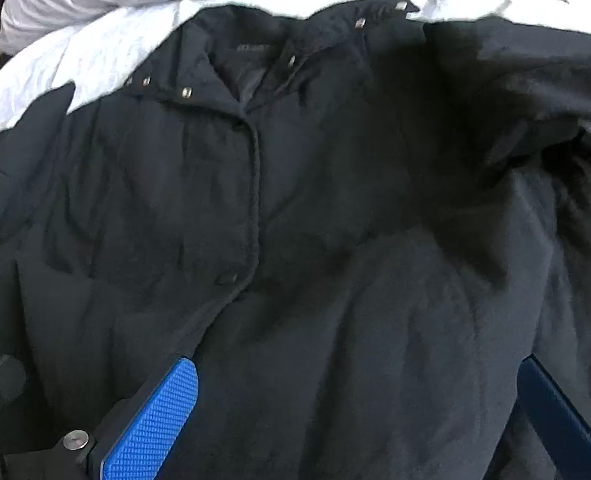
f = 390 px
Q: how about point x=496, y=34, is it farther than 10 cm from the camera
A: yep
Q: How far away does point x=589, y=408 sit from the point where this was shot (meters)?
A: 0.065
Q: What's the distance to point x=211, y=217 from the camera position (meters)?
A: 0.286
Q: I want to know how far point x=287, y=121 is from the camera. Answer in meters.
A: 0.323
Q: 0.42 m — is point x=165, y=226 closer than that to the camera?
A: yep
